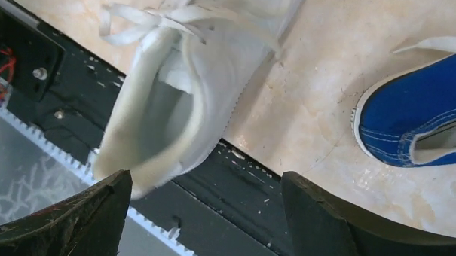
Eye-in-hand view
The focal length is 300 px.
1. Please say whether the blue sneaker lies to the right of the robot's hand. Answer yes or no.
yes
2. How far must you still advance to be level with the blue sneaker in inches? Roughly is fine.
2 inches
